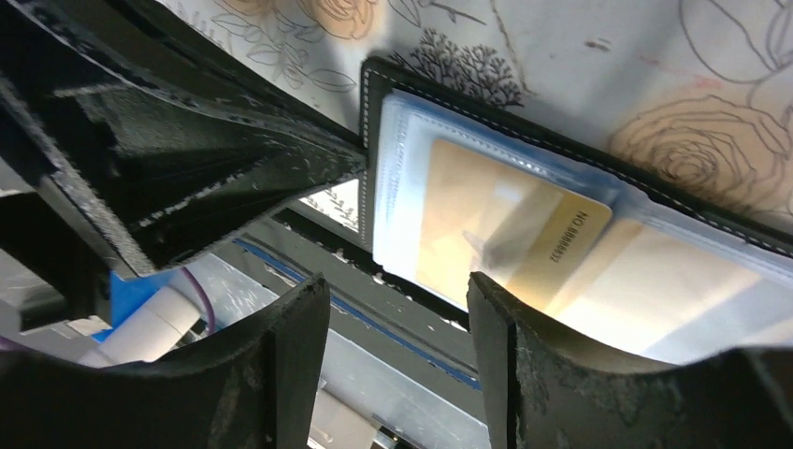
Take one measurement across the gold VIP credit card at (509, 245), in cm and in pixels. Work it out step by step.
Physical size ≈ 5.5 cm
Edge pixels: (423, 210), (573, 271)
Size in the image = √((573 - 423)² + (271 - 210)²) = 162 px
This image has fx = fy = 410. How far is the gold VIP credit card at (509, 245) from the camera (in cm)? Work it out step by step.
Depth = focal length · physical size / size in the image = 410 · 5.5 / 162 = 13.9 cm
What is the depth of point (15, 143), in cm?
7.5
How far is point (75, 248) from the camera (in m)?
0.106
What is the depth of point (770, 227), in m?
0.099
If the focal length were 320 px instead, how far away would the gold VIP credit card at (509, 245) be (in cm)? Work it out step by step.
Depth = focal length · physical size / size in the image = 320 · 5.5 / 162 = 10.9 cm
